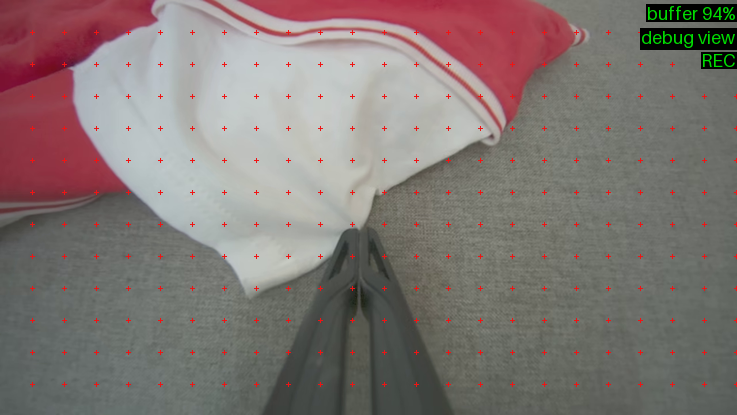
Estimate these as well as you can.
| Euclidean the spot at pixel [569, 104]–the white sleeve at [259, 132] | 5.5in |
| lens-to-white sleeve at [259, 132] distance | 4.0in |
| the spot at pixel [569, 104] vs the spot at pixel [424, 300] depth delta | 1.2in |
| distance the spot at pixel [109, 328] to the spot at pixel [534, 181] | 7.1in |
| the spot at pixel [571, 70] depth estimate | 5.5in |
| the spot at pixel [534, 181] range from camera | 4.6in |
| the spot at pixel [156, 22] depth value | 4.7in |
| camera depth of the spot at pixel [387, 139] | 4.4in |
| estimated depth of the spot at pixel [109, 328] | 4.1in |
